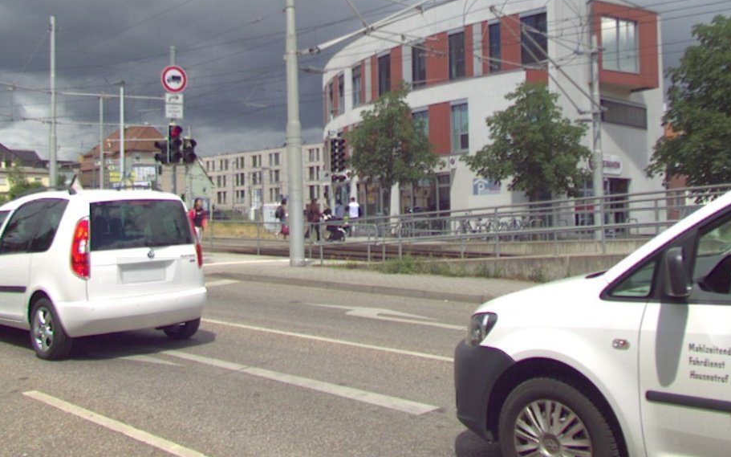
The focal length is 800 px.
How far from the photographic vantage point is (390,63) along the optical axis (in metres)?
49.7

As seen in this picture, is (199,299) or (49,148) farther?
(49,148)

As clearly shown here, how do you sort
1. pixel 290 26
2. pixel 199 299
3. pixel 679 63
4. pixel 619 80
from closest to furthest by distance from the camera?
pixel 199 299 < pixel 290 26 < pixel 679 63 < pixel 619 80

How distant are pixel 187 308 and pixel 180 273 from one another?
353 mm

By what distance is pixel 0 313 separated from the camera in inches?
315

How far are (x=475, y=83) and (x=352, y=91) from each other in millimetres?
13055

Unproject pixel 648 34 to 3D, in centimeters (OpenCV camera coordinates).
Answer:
(1567, -1050, 4501)

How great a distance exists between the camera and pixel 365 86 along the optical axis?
172 ft

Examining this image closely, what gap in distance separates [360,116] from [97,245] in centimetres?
4630

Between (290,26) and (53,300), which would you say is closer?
(53,300)

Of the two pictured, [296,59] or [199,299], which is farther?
[296,59]

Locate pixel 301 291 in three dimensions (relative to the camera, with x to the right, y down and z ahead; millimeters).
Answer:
(-1098, 1029, 13451)

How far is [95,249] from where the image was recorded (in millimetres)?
7392

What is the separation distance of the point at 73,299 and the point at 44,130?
35.1 m

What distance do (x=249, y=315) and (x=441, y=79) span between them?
3630cm

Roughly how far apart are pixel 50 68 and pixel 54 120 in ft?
8.35

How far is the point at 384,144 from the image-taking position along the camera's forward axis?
42069 millimetres

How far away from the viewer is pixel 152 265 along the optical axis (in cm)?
763

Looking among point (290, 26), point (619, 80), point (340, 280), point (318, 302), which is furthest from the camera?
point (619, 80)

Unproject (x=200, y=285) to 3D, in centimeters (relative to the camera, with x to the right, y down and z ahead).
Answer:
(-170, 57, 818)

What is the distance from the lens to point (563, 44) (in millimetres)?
41405

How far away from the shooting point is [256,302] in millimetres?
12842

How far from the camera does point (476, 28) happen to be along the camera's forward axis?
43854 millimetres
